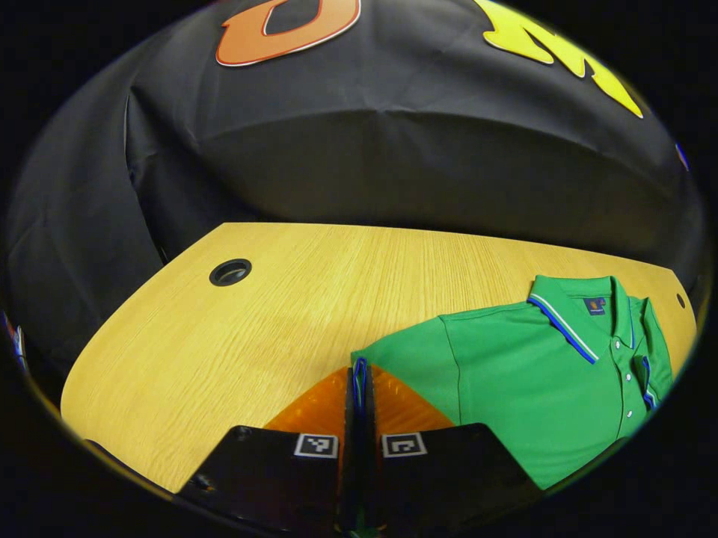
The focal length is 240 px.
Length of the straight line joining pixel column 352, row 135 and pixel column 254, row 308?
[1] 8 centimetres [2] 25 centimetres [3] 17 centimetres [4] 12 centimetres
[2] 25 centimetres

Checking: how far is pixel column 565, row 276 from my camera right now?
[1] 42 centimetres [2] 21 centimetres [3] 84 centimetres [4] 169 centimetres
[2] 21 centimetres

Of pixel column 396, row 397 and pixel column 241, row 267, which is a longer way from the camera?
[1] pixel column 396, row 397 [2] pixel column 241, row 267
[2] pixel column 241, row 267

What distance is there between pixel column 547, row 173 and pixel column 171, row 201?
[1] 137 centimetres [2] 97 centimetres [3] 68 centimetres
[3] 68 centimetres

